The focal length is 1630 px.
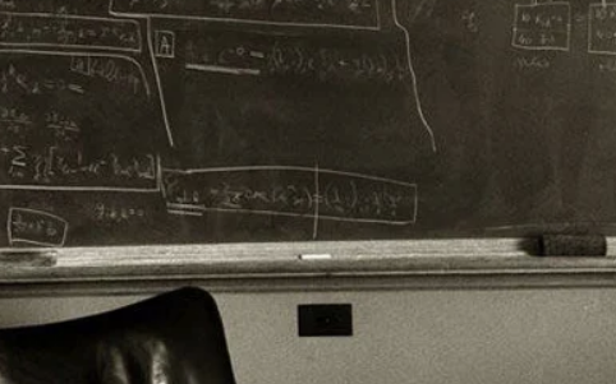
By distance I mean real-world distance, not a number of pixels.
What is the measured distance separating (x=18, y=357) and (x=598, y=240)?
1441mm

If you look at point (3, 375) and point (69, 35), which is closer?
point (3, 375)

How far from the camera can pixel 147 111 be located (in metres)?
3.88

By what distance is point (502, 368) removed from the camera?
3.91 m

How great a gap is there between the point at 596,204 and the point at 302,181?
2.28 ft

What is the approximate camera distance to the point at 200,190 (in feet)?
12.8

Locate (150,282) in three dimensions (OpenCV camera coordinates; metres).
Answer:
(-0.37, 0.22, 3.86)

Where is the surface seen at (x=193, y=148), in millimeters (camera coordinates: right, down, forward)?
(-273, -104, 3893)

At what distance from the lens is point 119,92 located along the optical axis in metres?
3.87

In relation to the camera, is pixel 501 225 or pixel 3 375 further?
pixel 501 225

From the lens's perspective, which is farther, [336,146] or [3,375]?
[336,146]

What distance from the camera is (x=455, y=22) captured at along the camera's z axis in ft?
12.7

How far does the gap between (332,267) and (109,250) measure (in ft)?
1.77

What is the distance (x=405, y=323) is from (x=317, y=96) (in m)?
0.58

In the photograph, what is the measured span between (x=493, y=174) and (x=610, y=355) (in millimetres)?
504

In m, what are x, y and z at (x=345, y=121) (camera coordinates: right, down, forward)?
(0.09, -0.17, 3.88)

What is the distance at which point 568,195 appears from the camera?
154 inches

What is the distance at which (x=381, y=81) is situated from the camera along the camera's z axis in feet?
12.7

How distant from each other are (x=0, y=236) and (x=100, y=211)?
0.25m

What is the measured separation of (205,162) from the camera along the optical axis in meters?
3.90

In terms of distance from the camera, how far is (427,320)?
12.8 feet
